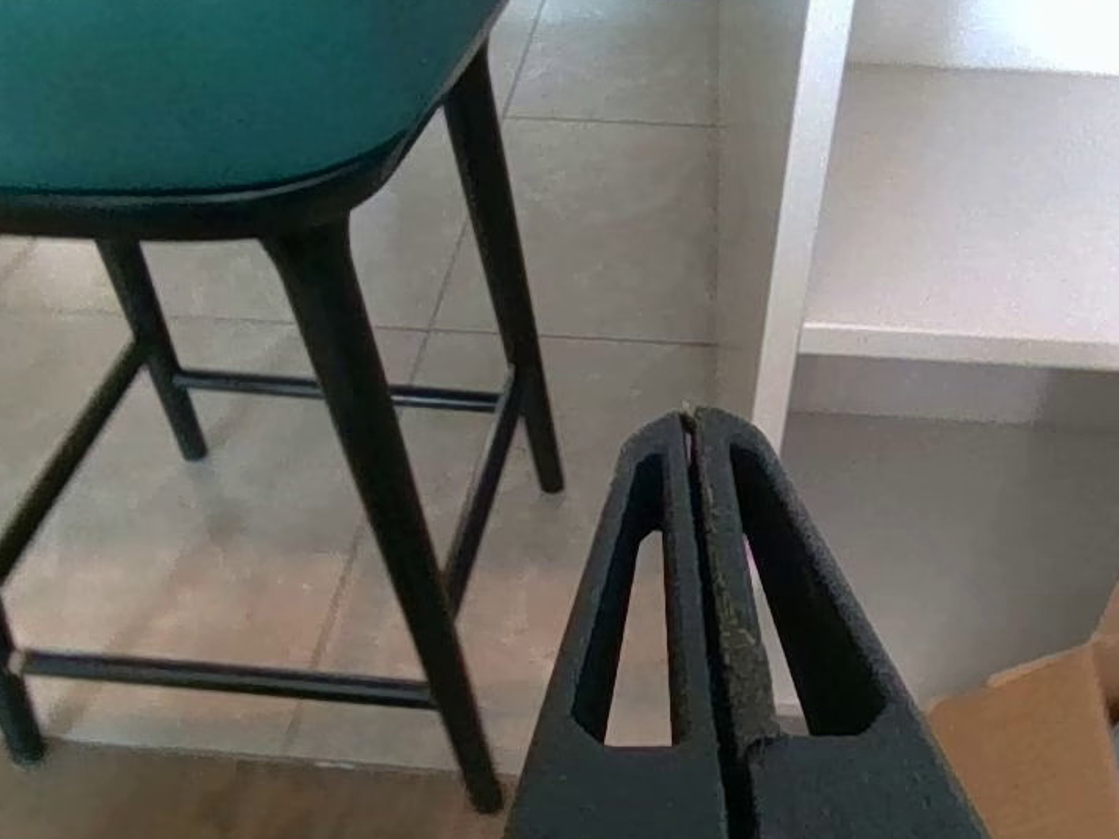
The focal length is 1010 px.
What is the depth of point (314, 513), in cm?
106.6
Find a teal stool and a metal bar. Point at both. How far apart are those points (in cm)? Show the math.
Teal stool: pixel (120, 76), depth ≈ 39.8 cm
Metal bar: pixel (49, 664), depth ≈ 77.7 cm
Gap across the image ≈ 38.8 cm
Depth gap = 77.7 - 39.8 = 37.9 cm
Straight-line distance = √(gap across the image² + depth gap²) = √(38.8² + 37.9²) = 54.2 cm
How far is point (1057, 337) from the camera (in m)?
0.512
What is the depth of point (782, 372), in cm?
54.0
